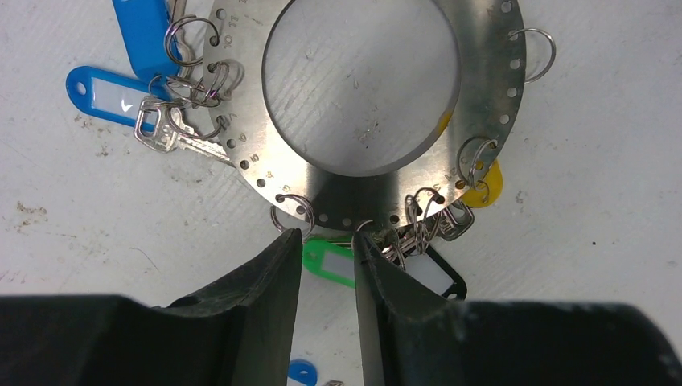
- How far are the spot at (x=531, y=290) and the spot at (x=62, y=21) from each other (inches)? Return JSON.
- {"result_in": 10.2}
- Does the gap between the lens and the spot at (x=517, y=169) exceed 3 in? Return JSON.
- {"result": true}
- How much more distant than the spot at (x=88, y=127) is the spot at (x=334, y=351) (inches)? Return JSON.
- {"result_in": 1.2}
